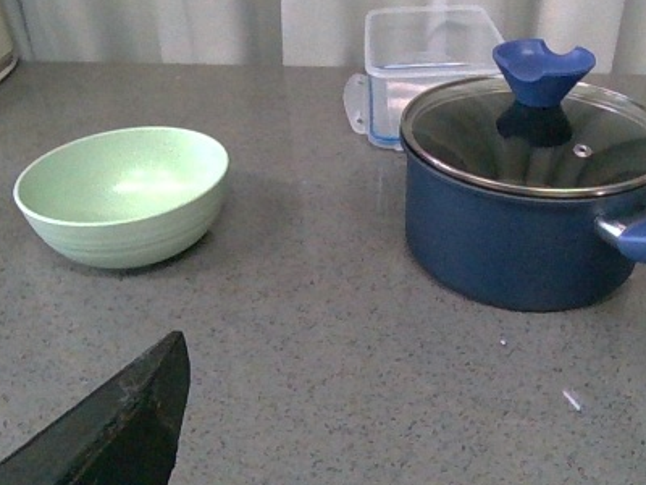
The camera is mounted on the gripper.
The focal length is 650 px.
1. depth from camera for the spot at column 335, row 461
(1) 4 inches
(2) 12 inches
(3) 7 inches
2
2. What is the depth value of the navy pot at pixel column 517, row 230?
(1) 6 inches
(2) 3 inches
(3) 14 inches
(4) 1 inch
3
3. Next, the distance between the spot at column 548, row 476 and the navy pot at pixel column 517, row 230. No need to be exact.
5 inches
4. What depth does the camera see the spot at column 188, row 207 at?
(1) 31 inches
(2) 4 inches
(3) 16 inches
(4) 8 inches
3
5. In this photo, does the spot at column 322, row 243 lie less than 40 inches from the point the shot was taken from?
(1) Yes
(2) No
1
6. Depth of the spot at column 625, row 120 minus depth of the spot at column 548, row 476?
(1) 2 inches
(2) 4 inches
2
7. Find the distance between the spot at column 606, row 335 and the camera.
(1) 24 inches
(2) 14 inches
2
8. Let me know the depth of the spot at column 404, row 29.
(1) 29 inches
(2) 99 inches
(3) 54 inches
1
